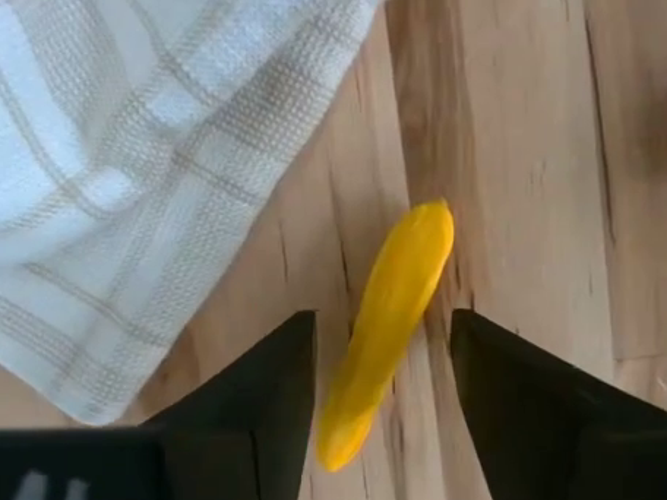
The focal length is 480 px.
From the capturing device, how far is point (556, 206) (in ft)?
0.351

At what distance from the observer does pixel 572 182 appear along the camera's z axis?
0.106 meters

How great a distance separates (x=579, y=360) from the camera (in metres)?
0.111

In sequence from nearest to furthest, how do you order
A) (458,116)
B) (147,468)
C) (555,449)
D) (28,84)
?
1. (147,468)
2. (555,449)
3. (28,84)
4. (458,116)

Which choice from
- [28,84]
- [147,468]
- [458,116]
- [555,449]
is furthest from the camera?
[458,116]

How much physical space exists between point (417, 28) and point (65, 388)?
117 mm

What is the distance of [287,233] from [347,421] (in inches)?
1.78

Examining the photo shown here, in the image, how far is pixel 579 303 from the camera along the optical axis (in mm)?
109

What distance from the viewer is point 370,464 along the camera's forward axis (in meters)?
0.118

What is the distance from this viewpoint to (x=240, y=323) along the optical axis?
0.380 ft

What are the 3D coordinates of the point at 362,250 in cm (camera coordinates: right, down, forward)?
(0.7, 0.0, 11.2)

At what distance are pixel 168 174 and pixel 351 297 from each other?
50 millimetres

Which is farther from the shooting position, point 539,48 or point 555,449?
point 539,48

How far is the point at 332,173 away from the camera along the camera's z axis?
11.0 cm

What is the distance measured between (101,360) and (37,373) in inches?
0.63

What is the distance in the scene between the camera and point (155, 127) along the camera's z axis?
92 mm

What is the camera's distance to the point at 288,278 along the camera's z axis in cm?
11.4

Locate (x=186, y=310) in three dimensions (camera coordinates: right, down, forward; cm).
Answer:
(-3.3, 1.4, 10.9)

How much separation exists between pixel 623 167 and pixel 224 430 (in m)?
0.100

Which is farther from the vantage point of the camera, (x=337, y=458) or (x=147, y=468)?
(x=337, y=458)

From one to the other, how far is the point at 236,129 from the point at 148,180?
0.071ft

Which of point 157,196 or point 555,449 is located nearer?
point 555,449

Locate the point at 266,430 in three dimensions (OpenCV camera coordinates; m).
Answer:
(-0.009, 0.024, 0.064)
